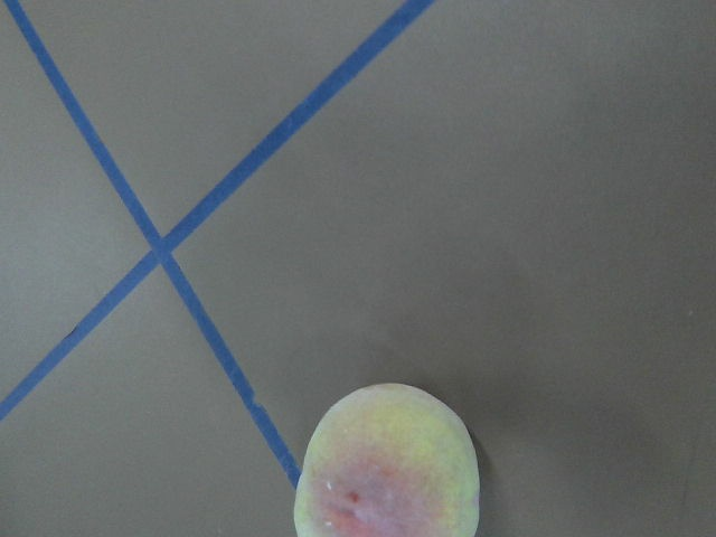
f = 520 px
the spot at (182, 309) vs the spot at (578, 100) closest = spot at (578, 100)
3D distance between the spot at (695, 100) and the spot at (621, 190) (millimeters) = 41
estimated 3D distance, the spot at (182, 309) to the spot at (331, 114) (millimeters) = 139
